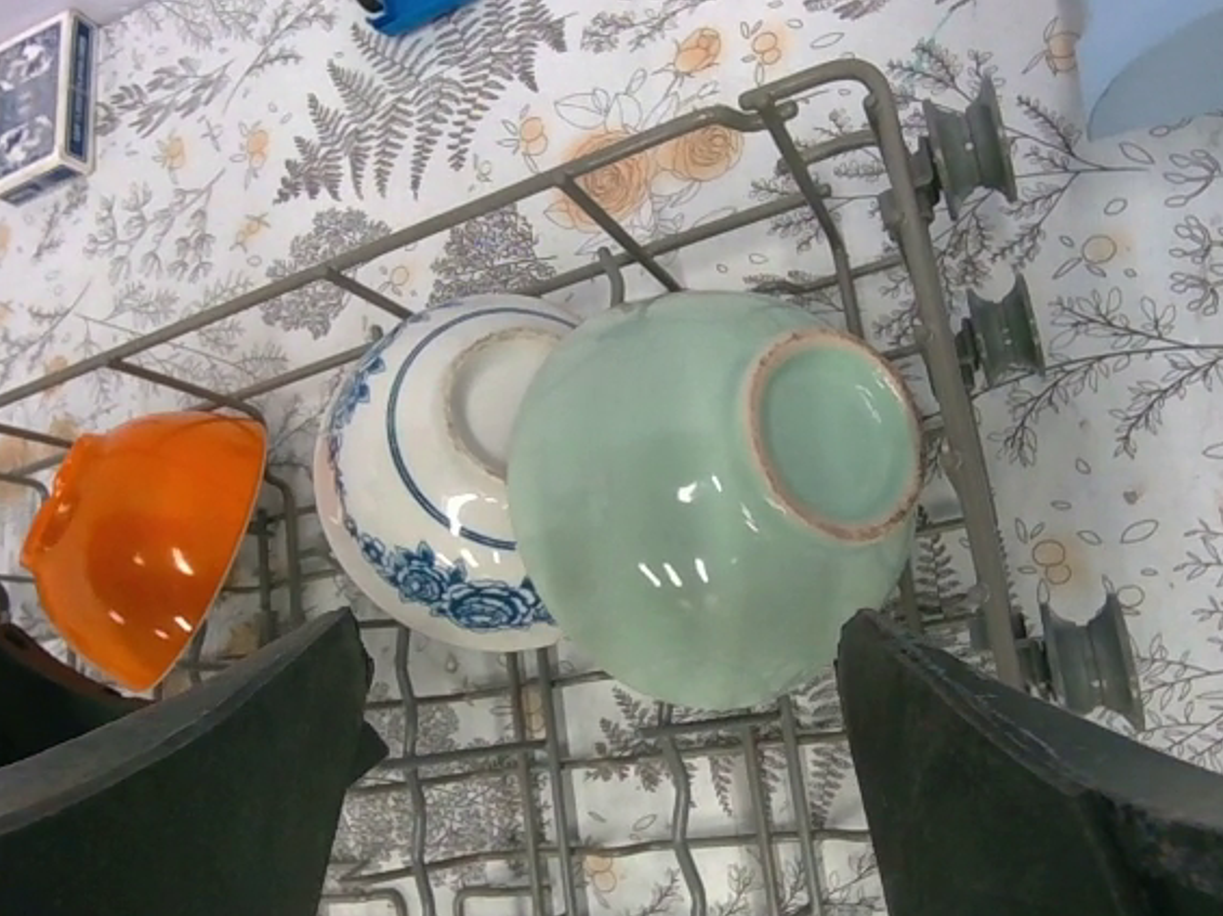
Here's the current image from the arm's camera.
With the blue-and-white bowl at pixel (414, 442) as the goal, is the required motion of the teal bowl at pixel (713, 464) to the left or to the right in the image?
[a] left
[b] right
a
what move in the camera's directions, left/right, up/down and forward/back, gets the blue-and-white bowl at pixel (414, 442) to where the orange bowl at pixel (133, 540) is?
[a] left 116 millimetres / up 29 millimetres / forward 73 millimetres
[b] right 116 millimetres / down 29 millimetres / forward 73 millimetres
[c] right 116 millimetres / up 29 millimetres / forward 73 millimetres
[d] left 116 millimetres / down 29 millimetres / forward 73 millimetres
d
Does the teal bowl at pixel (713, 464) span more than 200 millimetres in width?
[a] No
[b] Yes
a
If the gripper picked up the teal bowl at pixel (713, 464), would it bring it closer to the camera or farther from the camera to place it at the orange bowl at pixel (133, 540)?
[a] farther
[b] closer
a
